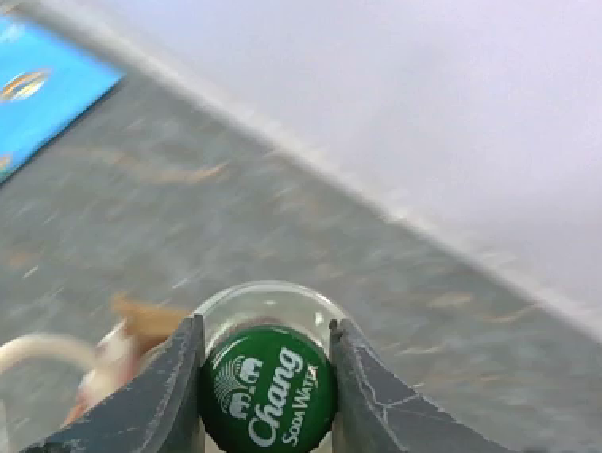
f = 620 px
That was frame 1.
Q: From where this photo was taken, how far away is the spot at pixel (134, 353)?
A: around 0.40 meters
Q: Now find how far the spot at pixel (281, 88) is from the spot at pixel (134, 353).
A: around 0.33 meters
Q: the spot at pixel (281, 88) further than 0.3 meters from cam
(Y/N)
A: Y
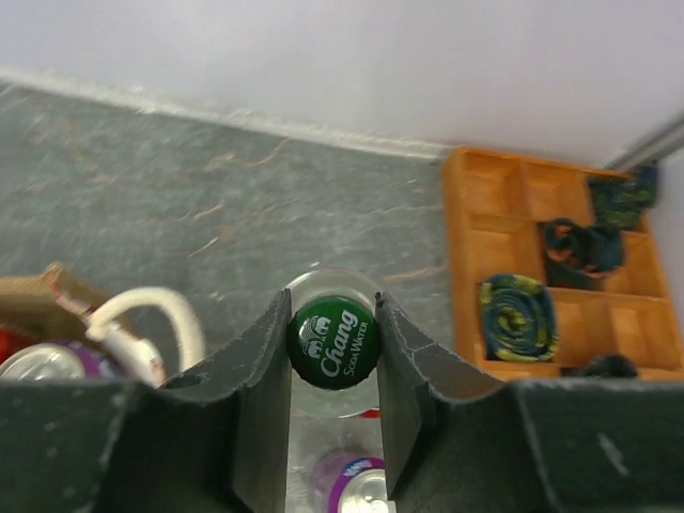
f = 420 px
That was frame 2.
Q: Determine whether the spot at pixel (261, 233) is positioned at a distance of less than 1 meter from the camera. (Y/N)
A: Y
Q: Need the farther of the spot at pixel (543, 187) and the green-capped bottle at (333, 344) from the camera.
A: the spot at pixel (543, 187)
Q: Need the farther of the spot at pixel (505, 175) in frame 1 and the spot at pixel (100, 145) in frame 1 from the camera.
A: the spot at pixel (100, 145) in frame 1
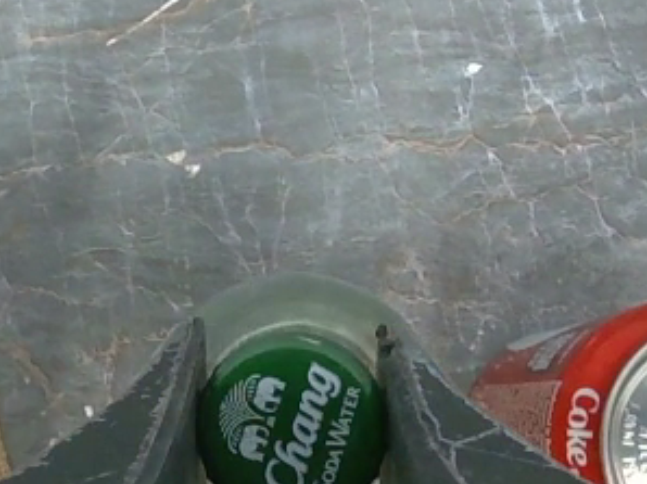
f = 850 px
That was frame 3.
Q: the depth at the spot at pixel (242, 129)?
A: around 0.30 meters
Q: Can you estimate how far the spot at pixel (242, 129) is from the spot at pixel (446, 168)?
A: around 0.07 meters
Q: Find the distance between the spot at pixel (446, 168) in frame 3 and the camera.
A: around 0.30 meters
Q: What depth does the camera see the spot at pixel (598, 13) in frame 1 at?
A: around 0.43 meters
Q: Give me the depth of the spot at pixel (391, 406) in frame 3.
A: around 0.11 meters
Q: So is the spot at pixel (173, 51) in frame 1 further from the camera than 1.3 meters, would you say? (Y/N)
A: N
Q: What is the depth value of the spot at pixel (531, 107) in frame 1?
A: around 0.49 meters
